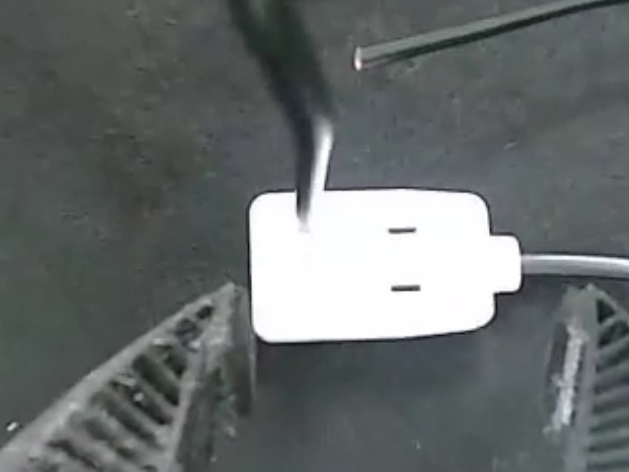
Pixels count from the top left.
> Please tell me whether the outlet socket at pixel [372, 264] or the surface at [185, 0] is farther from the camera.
surface at [185, 0]
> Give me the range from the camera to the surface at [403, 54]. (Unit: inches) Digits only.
8.0
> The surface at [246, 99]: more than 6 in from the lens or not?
Yes
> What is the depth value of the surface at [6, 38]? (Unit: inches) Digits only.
8.0
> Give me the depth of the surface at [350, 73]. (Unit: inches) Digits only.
8.0
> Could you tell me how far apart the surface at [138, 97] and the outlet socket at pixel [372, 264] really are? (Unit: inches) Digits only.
2.7
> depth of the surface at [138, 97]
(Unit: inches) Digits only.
8.0
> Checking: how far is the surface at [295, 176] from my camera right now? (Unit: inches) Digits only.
7.8
